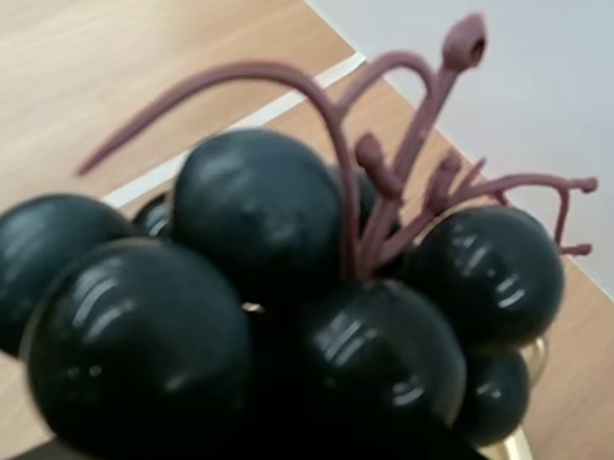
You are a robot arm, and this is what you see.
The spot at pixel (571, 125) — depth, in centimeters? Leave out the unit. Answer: 30.2
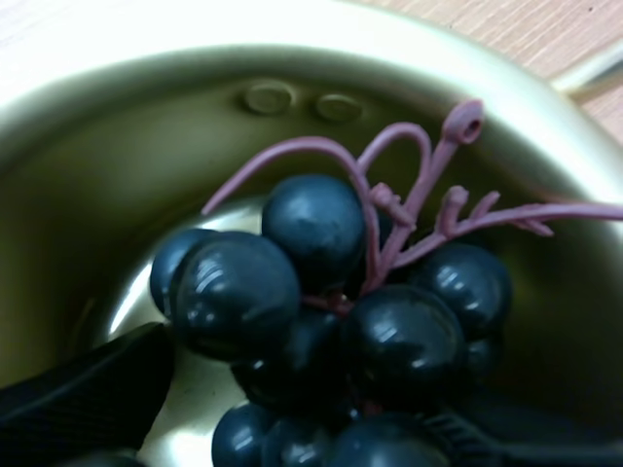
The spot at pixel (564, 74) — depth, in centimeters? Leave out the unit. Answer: 13.4
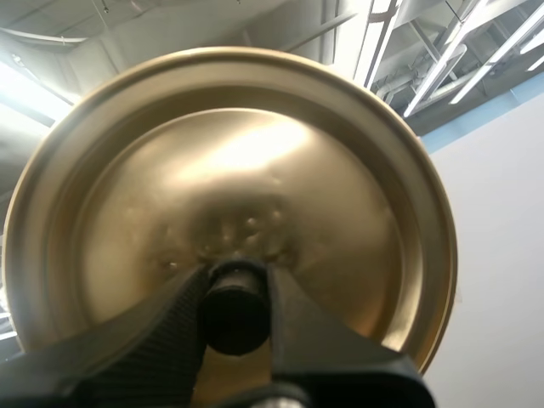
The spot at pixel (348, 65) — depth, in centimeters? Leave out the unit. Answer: 246.5
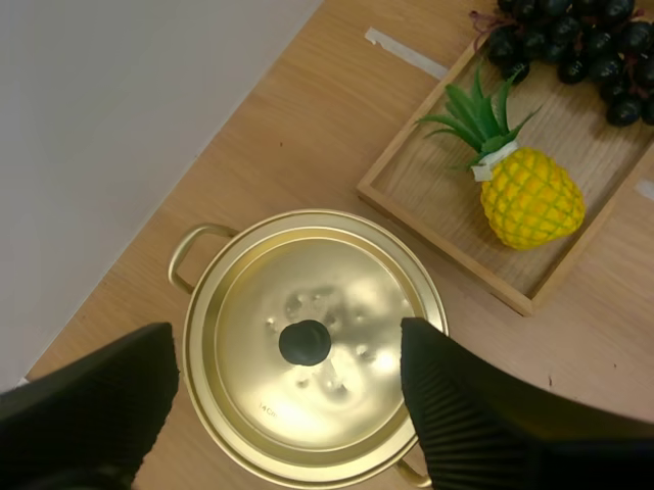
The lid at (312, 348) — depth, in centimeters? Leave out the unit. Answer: 22.3
